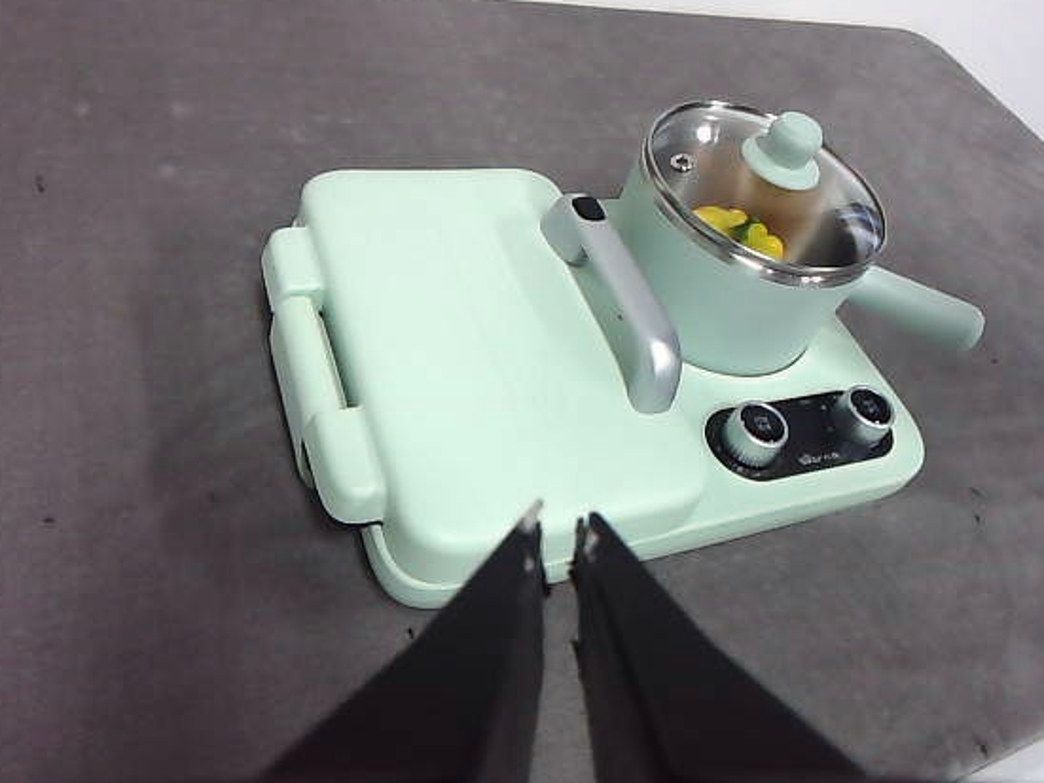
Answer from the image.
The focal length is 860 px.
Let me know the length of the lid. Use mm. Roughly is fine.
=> 152 millimetres
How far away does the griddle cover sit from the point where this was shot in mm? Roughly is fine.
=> 444 millimetres
